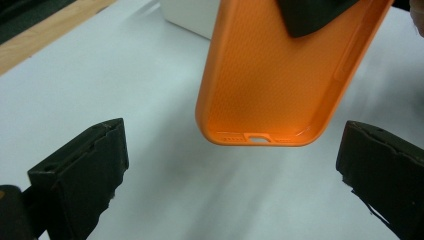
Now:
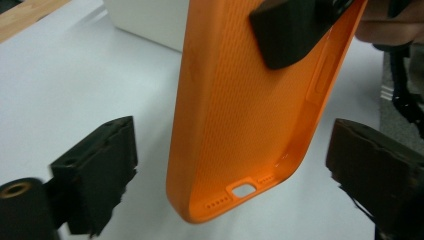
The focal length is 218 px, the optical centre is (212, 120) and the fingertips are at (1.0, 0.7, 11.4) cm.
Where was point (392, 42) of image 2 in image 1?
out of view
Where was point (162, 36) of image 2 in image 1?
[209, 30]
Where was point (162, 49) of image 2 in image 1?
[206, 42]
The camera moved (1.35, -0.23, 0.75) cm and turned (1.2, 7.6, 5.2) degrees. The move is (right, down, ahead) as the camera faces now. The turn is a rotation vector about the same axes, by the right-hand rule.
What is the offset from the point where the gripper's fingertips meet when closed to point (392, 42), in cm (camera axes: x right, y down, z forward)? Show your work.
Match in image 1: out of view, so can't triangulate
Estimated depth ≈ 15.3 cm
Right of the camera ≈ 12.8 cm
Down from the camera ≈ -5.5 cm
Offset = (right, down, depth) - fingertips = (12.8, -5.5, 15.3) - (1.0, 0.7, 11.4) = (11.8, -6.2, 3.9) cm
Between the fingers? no
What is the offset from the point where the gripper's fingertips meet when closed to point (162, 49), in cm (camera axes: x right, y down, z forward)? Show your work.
Match in image 1: (206, 42)
Lens distortion: small
Without the rotation = (206, 42) rotated by (-1.2, -7.6, -5.2) degrees = (170, 48)
Parallax in x = 170 - 162 = 8 px, too small to triangulate
Estimated depth ≈ 31.2 cm
Right of the camera = (x - centre x) × depth / focal length = (162 - 212) × 31.2 / 218 = -7.2 cm
Down from the camera = (y - centre y) × depth / focal length = (49 - 120) × 31.2 / 218 = -10.2 cm
Offset = (right, down, depth) - fingertips = (-7.2, -10.2, 31.2) - (1.0, 0.7, 11.4) = (-8.2, -10.9, 19.8) cm
Between the fingers? no
